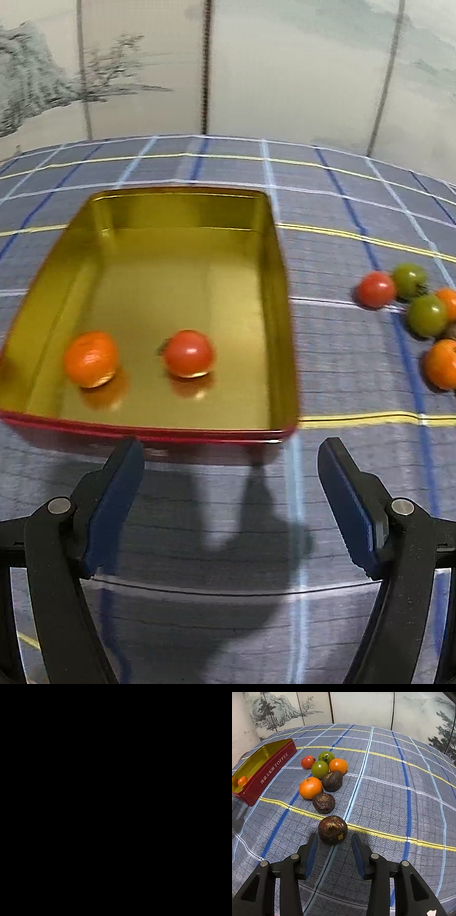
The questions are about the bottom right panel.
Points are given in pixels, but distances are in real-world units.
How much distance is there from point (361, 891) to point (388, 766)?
0.255 metres

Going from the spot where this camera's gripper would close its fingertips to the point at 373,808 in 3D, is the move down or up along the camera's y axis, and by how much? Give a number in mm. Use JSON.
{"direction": "up", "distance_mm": 35}

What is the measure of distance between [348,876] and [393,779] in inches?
7.92

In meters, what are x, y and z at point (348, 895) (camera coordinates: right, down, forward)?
(0.009, 0.117, 0.098)

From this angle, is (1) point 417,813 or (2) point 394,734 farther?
(2) point 394,734

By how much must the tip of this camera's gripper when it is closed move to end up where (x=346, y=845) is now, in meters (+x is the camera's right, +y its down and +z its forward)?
(0.015, 0.014, 0.010)

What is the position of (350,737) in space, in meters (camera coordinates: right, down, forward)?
(0.030, -0.249, 0.338)

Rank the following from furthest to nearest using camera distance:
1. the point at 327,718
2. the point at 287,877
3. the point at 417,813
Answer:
the point at 327,718 → the point at 417,813 → the point at 287,877

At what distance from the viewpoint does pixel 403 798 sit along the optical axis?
0.179 m

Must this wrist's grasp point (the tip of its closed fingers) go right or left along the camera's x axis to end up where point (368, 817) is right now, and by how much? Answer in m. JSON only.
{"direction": "right", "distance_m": 0.049}

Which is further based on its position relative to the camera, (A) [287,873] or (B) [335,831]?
(B) [335,831]

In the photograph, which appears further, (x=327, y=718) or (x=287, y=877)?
(x=327, y=718)

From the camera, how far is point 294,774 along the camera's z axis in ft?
0.737

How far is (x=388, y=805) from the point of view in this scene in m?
0.171

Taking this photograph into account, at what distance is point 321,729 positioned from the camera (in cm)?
42.2

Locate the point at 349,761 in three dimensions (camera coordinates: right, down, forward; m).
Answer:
(0.015, -0.103, 0.243)

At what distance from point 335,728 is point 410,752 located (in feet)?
1.166

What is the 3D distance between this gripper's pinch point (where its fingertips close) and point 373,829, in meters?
0.060

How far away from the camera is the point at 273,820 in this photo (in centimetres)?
15.8

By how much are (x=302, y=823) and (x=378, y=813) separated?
0.404ft

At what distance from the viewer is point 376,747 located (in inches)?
11.33

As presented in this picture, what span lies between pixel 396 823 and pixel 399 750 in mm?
269

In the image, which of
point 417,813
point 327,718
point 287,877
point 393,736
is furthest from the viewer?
point 327,718

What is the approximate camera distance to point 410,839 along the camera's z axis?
5.36 inches

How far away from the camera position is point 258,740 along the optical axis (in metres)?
1.122

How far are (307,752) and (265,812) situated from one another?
211 mm

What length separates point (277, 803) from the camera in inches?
7.01
